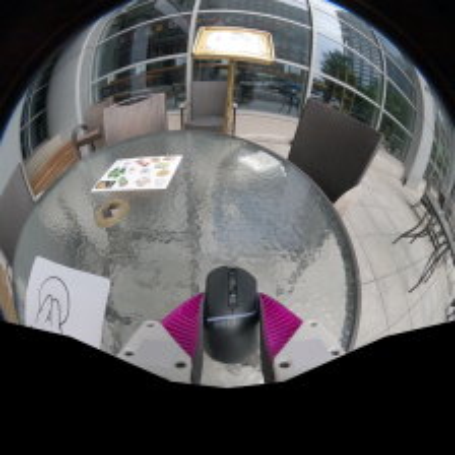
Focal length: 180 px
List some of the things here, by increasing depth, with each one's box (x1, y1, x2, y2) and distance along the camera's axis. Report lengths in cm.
sticker sheet: [91, 154, 183, 191], 38.8 cm
gray patio chair: [288, 100, 382, 203], 76.9 cm
gray patio chair: [104, 93, 169, 146], 96.9 cm
gray patio chair: [181, 81, 228, 134], 181.7 cm
black metal chair: [238, 81, 254, 108], 211.8 cm
black metal chair: [278, 89, 301, 114], 215.2 cm

